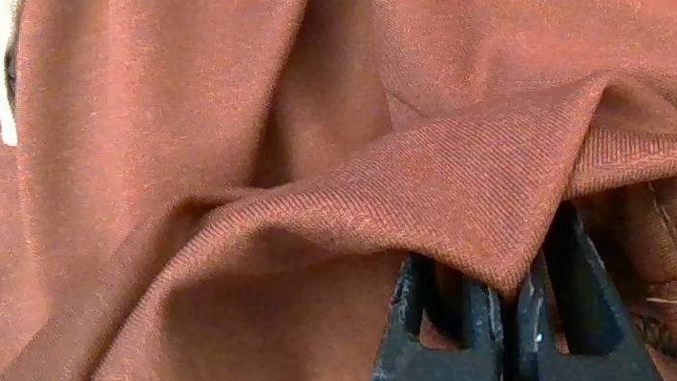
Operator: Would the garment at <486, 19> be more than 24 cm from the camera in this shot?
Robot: no
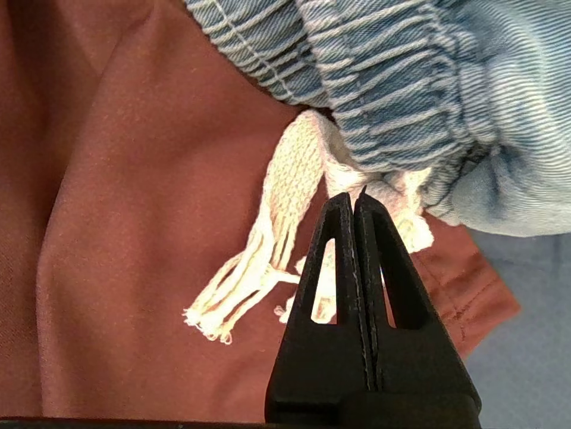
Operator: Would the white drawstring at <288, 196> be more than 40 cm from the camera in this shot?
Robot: no
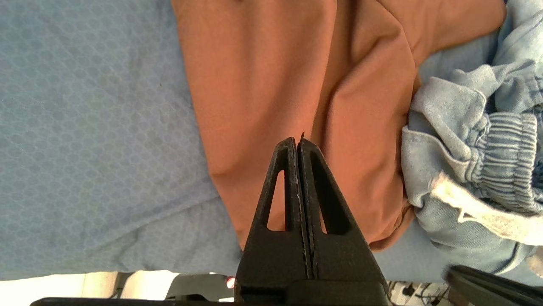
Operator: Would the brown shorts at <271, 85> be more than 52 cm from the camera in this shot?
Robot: no
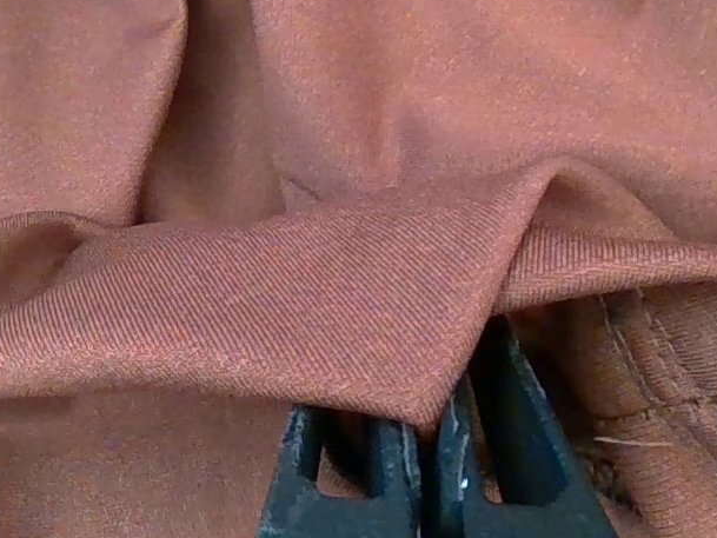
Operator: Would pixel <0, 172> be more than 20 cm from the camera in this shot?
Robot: no
